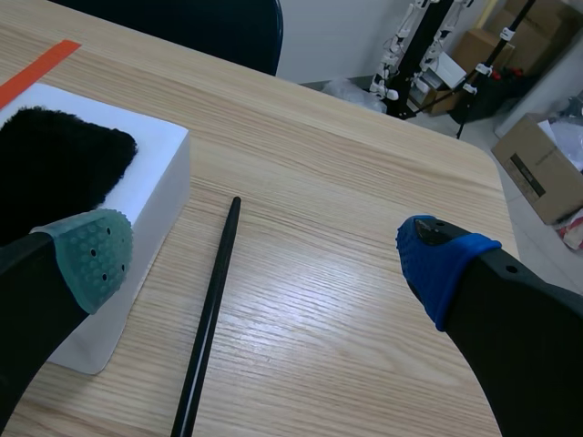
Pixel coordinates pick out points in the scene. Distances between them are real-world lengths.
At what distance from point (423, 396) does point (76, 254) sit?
268 millimetres

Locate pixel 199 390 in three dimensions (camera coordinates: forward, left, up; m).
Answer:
(0.233, 0.064, -0.114)

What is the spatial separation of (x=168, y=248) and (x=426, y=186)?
0.288 meters

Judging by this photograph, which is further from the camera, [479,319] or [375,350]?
[375,350]

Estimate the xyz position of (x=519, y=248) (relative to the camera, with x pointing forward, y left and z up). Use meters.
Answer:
(1.536, -0.968, -0.137)

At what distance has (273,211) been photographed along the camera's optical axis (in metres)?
0.333

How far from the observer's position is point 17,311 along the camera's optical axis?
0.074 m

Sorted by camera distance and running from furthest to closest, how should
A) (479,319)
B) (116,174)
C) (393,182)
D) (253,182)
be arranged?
(393,182), (253,182), (116,174), (479,319)

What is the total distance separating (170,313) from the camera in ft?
0.843

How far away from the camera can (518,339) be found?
71mm

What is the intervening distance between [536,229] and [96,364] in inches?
74.15

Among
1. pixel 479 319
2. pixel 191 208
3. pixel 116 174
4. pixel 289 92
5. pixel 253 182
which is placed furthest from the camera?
pixel 289 92

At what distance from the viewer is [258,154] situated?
370mm

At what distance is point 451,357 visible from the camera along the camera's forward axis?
0.293 metres

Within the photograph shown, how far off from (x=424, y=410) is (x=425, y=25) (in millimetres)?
1615

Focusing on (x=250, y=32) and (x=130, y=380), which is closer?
(x=130, y=380)

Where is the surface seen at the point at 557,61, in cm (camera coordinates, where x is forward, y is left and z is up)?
(175.3, -130.0, 77.5)

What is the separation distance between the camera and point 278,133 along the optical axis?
397 mm

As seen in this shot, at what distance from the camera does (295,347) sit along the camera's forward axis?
0.874 ft

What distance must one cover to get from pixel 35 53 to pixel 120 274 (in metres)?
0.394

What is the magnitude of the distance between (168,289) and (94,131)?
12.1 centimetres

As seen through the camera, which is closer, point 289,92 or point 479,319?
point 479,319

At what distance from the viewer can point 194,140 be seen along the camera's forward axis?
0.358 m
